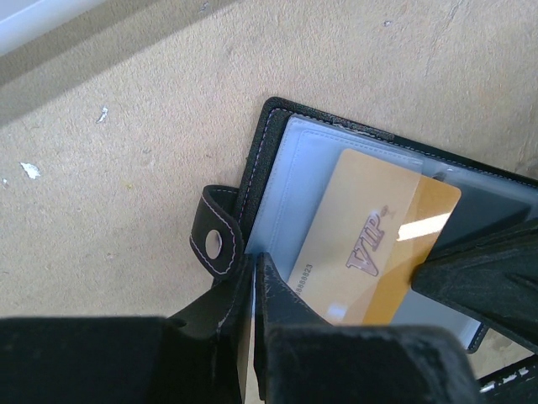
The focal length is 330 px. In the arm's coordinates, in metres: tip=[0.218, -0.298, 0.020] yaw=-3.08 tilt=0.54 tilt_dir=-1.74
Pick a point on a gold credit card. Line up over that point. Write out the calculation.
Gold credit card: pixel (382, 215)
Where the gripper would land: (253, 253)
Offset right in the picture ≈ 0.054 m
Offset up in the picture ≈ 0.021 m
Picture right, in the arm's axes = (cos(yaw), sin(yaw)) = (cos(-3.08), sin(-3.08)) = (-0.998, -0.062)
Picture up, in the arm's axes = (-sin(yaw), cos(yaw)) = (0.062, -0.998)
Move = offset right * picture right + offset up * picture up = 0.054 * (-0.998, -0.062) + 0.021 * (0.062, -0.998) = (-0.053, -0.024) m
Target = tip + move = (0.218, -0.298) + (-0.053, -0.024) = (0.165, -0.322) m
Distance to move = sqrt((-0.053)^2 + (-0.024)^2) = 0.058 m
Lined up before the move (within 0.02 m)? 0.058 >= 0.02, so no
